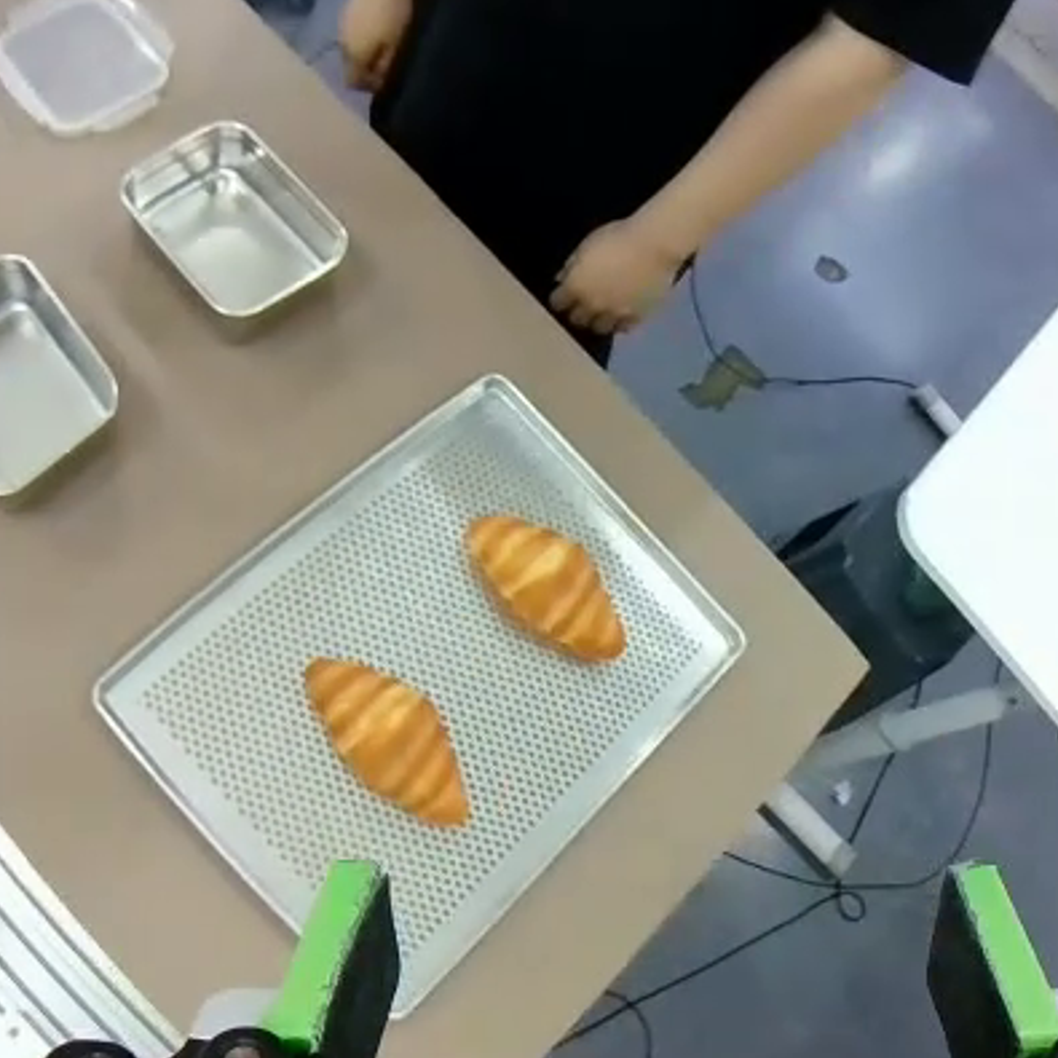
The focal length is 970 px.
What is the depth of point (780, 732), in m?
0.785
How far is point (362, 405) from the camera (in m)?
0.722
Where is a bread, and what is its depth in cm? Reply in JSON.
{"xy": [387, 729], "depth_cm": 61.6}
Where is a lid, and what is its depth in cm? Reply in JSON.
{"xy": [84, 57], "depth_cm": 69.1}
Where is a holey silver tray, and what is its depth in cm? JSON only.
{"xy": [362, 579], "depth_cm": 68.4}
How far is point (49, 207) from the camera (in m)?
0.653
